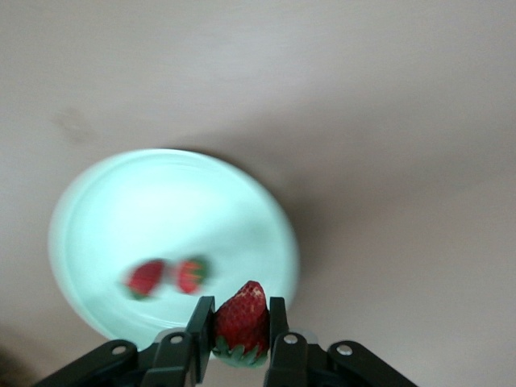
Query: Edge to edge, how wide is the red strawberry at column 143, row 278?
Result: ~0.9 inches.
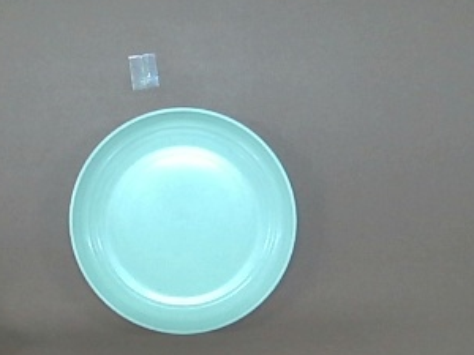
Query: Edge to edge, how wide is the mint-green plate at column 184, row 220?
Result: ~7.8 inches.
